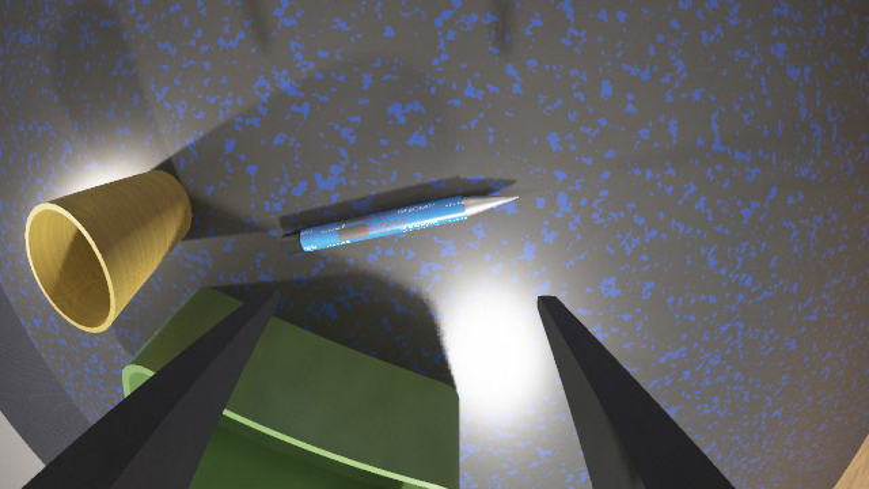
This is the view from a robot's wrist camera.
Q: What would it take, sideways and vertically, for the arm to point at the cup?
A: 13.8 cm to the left, 2.0 cm up.
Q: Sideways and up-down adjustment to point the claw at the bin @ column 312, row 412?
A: 5.6 cm to the left, 8.7 cm down.
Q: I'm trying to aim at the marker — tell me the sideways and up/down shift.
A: 1.3 cm to the left, 0.6 cm up.
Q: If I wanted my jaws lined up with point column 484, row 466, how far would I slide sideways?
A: 5.2 cm to the right.
